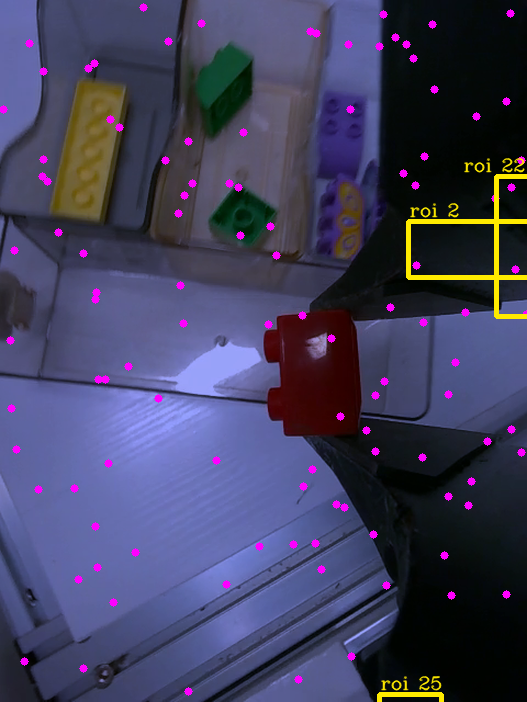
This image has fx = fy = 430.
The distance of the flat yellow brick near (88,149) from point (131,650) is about 31.6 cm.
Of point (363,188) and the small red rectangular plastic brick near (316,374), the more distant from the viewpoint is point (363,188).
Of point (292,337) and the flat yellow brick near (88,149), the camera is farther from the flat yellow brick near (88,149).
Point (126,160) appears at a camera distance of 29.1 cm.
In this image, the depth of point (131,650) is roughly 26.2 cm.
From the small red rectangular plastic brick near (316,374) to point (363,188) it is 18.8 cm.
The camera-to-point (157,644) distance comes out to 26.4 cm.
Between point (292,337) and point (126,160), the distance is 24.0 cm.
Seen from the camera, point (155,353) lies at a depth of 27.5 cm.
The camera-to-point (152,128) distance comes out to 29.6 cm.
